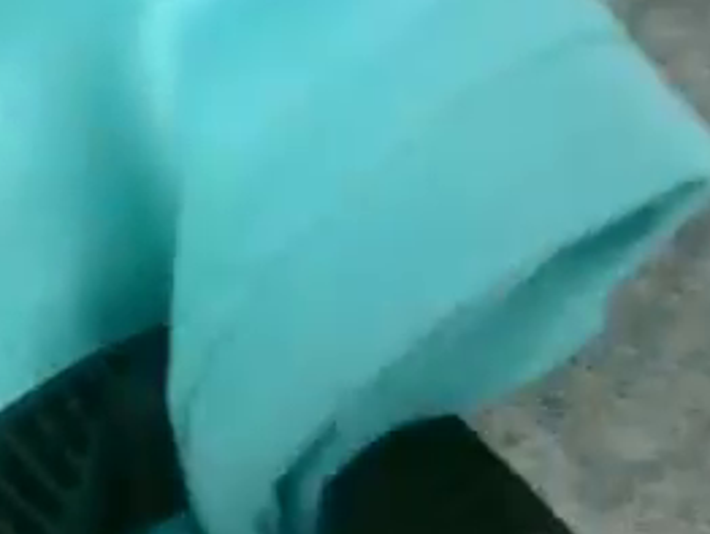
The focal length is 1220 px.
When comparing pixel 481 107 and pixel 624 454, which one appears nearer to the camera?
pixel 481 107

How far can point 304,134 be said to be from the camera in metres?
0.10

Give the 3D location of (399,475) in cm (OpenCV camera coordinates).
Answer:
(0.4, 1.8, 10.6)

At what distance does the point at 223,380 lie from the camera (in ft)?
0.33

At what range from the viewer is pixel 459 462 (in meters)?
0.11

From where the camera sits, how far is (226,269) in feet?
0.33

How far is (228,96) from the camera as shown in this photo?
9.8 cm

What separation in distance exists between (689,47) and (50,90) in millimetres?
57

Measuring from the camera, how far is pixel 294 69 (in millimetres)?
96

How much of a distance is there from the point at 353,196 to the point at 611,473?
45 millimetres

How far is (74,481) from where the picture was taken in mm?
101

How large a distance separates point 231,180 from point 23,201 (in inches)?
0.79

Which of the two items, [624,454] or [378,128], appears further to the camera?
[624,454]

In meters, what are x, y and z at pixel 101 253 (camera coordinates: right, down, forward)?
(-0.023, -0.001, 0.109)

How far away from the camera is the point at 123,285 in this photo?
0.364 feet

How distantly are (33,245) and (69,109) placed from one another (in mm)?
13

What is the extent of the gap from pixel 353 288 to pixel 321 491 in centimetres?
2.0

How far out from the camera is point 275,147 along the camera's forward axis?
0.10 metres

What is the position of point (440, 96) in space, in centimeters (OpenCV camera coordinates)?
(0.7, -1.3, 9.5)
